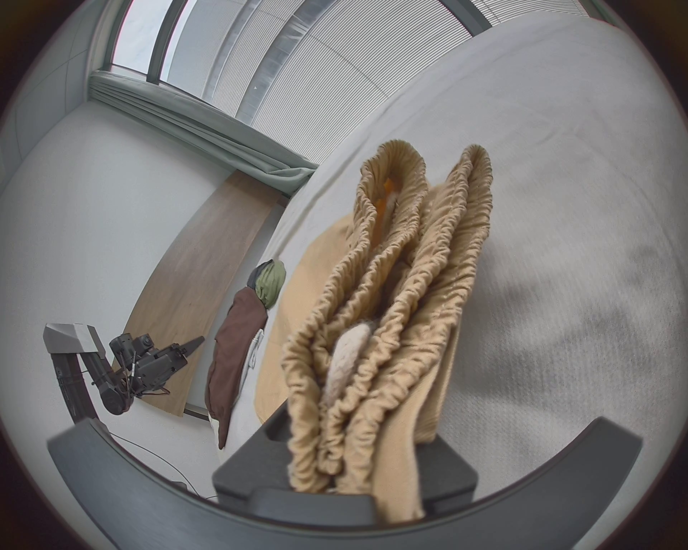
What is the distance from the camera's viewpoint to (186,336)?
26.36 inches

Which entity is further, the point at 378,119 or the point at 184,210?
the point at 184,210

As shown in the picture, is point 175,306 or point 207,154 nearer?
point 175,306

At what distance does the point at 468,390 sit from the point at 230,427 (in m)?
0.484

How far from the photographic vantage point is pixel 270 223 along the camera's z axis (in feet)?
3.813

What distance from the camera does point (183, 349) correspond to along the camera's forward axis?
0.909ft

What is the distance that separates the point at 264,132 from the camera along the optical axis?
3.141ft

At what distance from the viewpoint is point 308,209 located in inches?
21.29

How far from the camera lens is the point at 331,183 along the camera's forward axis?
19.59 inches

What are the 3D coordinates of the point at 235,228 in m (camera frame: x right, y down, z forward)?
(-0.649, -0.281, 1.001)

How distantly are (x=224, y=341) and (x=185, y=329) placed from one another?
0.493 meters

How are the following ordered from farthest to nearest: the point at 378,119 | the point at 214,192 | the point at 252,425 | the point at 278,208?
the point at 278,208, the point at 214,192, the point at 378,119, the point at 252,425

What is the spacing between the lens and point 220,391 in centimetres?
34.5

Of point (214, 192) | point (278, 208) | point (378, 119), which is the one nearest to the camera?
point (378, 119)

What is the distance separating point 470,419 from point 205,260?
1118 mm

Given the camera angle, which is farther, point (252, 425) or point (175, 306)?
point (175, 306)

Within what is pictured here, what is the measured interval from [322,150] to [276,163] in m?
0.314

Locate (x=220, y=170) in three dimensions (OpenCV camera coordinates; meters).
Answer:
(-0.880, -0.750, 1.061)

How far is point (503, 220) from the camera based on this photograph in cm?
9.0

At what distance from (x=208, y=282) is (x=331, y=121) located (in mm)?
1127

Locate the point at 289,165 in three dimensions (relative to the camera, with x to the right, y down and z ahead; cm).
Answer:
(-35.5, -72.8, 108.6)

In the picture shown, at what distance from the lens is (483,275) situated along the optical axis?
9.2 centimetres

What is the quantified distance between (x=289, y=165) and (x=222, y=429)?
4.416ft
